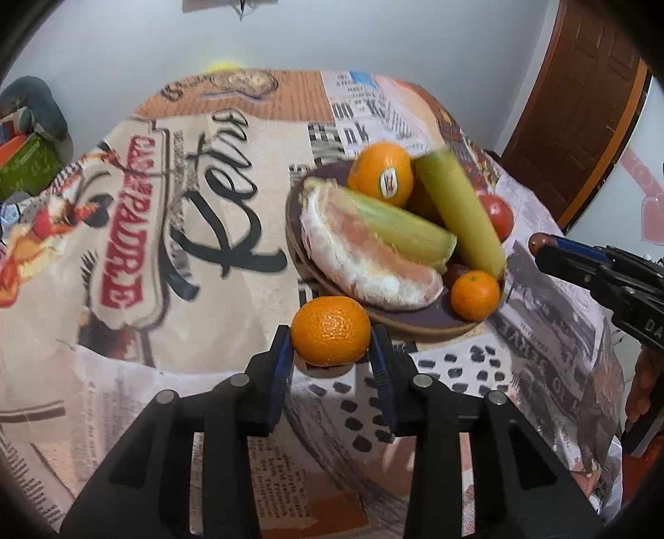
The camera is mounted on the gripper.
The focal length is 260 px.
**Determine whether the long green stalk at (459,212) is positioned farther from the camera than the small orange mandarin at (475,294).**
yes

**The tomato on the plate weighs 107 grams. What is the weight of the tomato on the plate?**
107 grams

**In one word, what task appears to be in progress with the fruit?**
Sorting

**Does the camera see the surface at (500,216) at a greater distance than the surface at (504,355)?**
yes

**How far back from the lens is the printed newspaper-pattern cloth at (174,232)?**
approx. 16.9 centimeters

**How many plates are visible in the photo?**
One plate

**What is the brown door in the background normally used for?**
It is normally used to close off or give access to a room.

**distance from camera to the surface at (525,124)?**
approx. 134.3 centimeters

